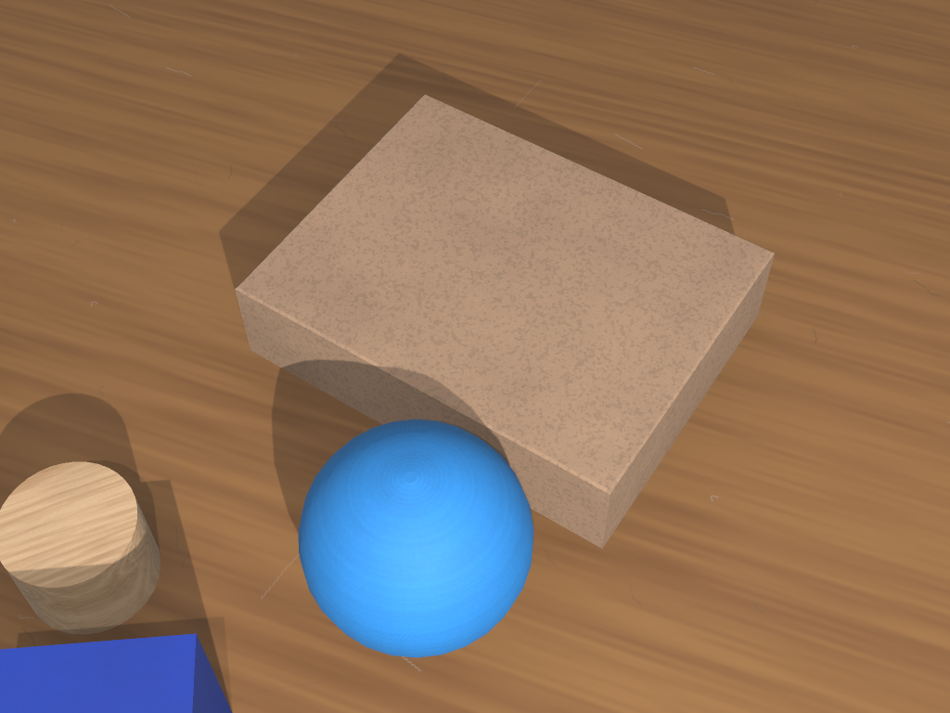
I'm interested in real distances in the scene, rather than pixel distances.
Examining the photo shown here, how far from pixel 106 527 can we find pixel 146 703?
0.233ft

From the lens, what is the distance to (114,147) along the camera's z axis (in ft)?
1.668

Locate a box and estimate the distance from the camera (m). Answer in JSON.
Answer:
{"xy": [509, 307], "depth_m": 0.414}

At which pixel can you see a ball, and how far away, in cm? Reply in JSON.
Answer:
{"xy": [416, 538], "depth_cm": 33.6}

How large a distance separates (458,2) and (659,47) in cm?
8.9

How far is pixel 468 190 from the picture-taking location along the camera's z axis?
1.458ft

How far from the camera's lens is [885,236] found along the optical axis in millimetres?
476

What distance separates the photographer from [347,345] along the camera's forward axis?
0.407 metres

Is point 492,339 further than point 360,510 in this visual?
Yes

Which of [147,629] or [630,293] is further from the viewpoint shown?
[630,293]

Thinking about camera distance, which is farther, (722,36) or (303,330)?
(722,36)

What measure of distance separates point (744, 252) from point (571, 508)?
4.13 inches

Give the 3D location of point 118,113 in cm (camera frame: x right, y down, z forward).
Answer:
(-14.3, -9.7, 51.9)

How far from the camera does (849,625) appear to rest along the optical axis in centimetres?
38.8

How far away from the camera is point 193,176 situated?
1.636ft

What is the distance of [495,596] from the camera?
349 millimetres

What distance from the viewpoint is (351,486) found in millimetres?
345

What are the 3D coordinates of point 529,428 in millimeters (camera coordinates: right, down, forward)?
(16, 21, 388)

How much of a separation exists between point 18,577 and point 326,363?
0.115 meters
